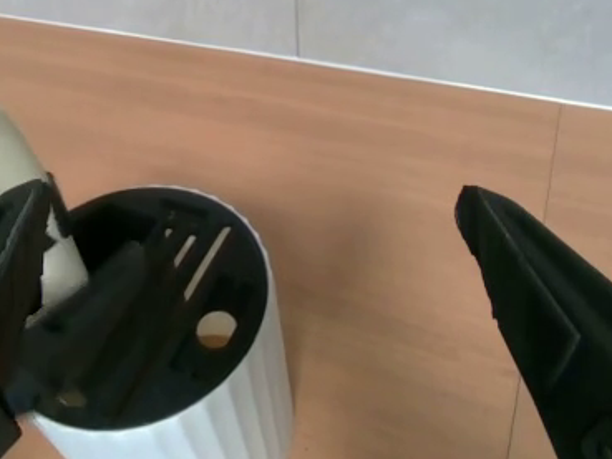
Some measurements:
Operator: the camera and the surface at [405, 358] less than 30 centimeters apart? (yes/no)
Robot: No.
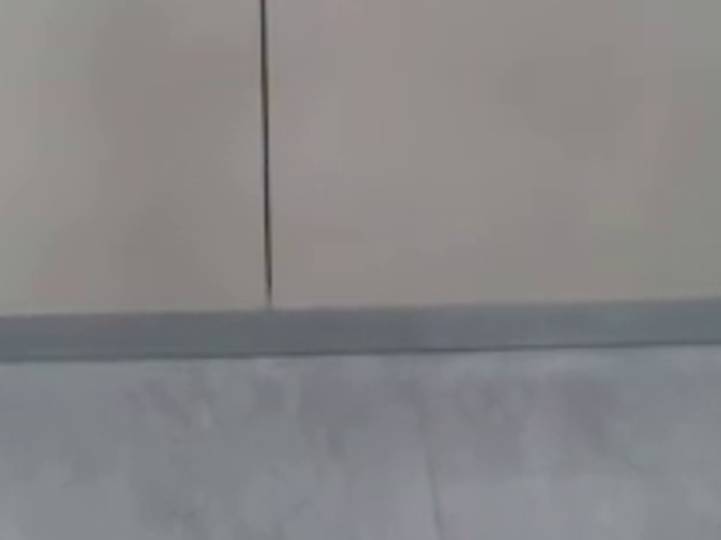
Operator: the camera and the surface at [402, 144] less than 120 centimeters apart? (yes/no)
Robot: Yes.
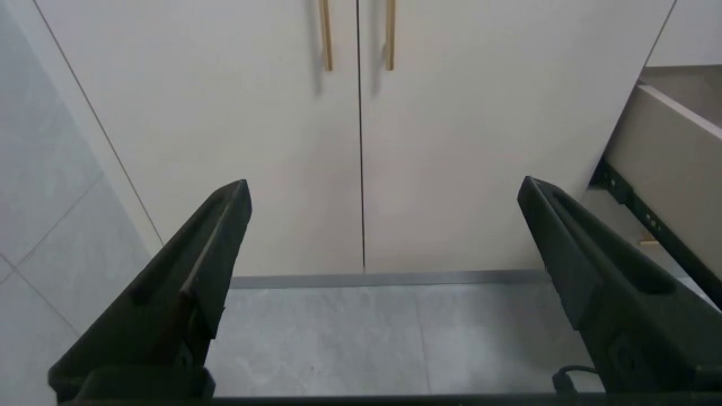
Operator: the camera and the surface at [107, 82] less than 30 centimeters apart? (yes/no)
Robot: No.
